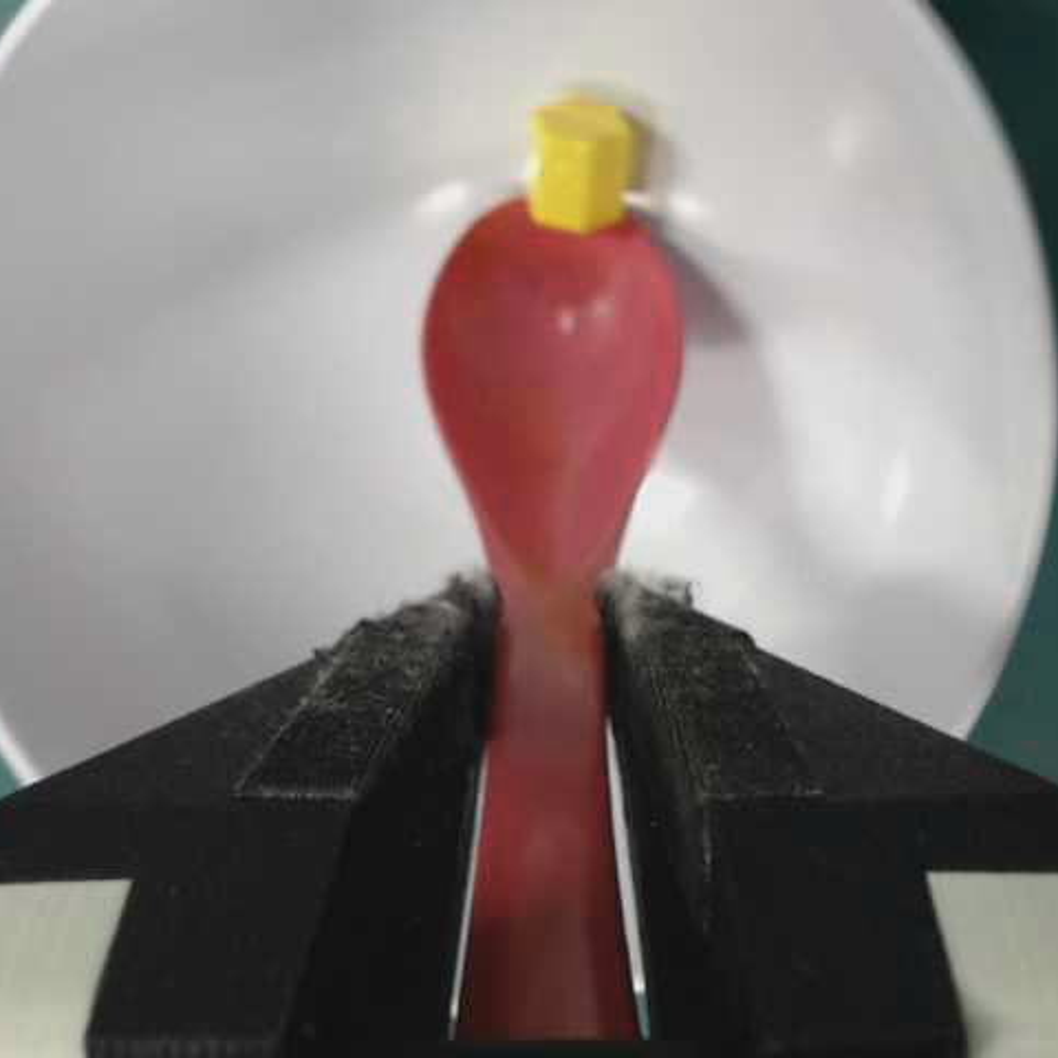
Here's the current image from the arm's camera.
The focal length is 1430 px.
Jaw opening for the yellow hexagonal prism block at (x=580, y=166) in meters? Leave out the unit.
0.013
Roughly how long would you say the yellow hexagonal prism block at (x=580, y=166) is in meters? Leave out the unit.
0.018
How far is the bowl at (x=142, y=397) away from the yellow hexagonal prism block at (x=580, y=166) in meters? Leave out the unit.
0.076
